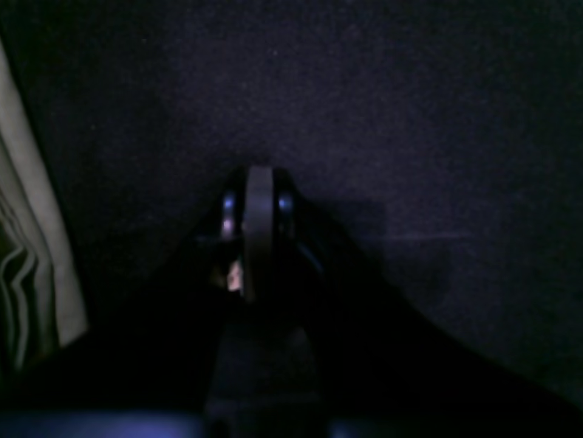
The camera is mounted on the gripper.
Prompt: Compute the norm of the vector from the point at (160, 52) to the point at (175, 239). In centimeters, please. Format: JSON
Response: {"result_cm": 6.4}

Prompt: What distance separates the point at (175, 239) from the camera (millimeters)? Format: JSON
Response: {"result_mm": 121}

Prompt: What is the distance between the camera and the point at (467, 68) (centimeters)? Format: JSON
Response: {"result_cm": 10.6}

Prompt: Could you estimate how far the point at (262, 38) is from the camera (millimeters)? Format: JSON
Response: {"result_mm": 105}

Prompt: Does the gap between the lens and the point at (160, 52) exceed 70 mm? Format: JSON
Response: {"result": true}

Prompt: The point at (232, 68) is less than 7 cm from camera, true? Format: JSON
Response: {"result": false}

